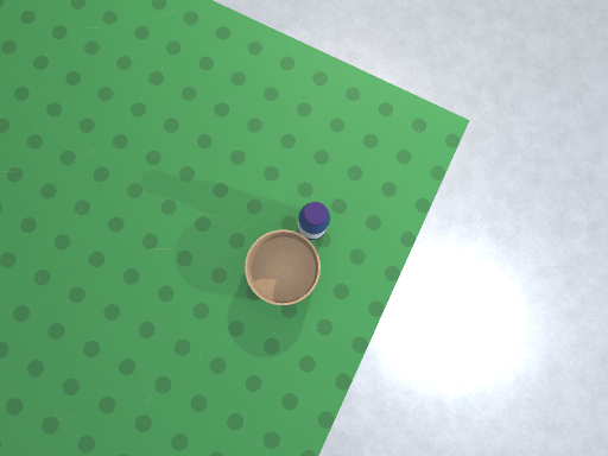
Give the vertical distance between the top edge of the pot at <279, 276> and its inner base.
About 5.1 centimetres

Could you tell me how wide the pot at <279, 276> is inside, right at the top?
About 10.1 centimetres

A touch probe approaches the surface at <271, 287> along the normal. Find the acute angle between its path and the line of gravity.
About 0°

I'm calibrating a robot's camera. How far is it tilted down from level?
About 82°

